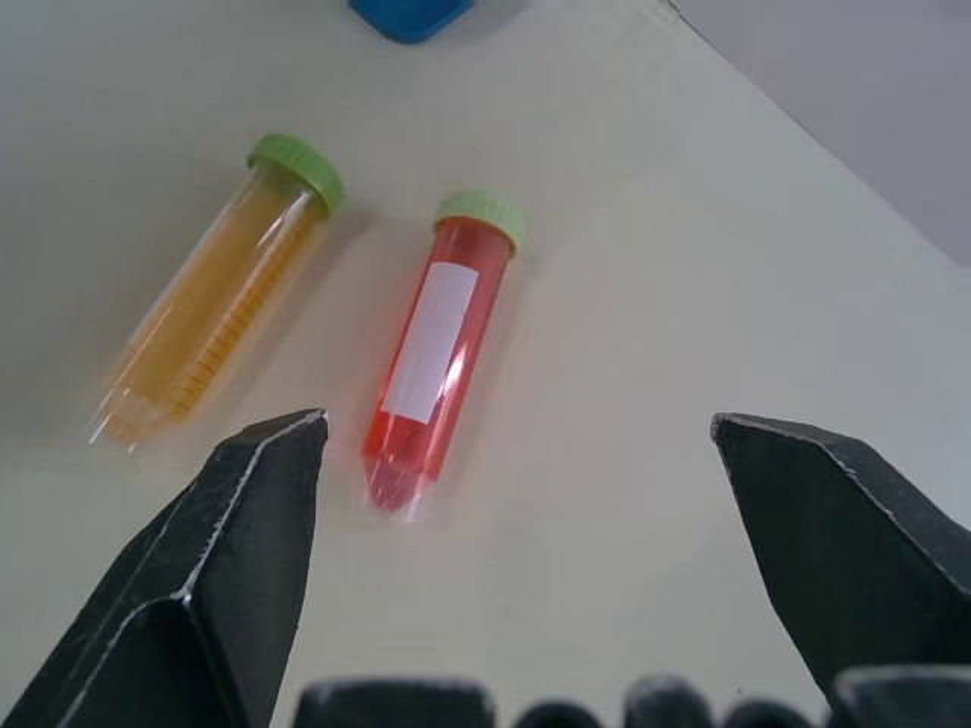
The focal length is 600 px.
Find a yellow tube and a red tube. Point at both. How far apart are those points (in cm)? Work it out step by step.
Yellow tube: at (213, 332), depth: about 19.8 cm
Red tube: at (433, 358), depth: about 20.7 cm
Gap in the image plane: about 7.3 cm
Depth gap = 20.7 - 19.8 = 0.9 cm
Total distance = sqrt(gap in the image plane^2 + depth gap^2) = sqrt(7.3^2 + 0.9^2) = 7.4 cm
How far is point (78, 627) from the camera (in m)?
0.06
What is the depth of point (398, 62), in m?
0.27
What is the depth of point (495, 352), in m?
0.24
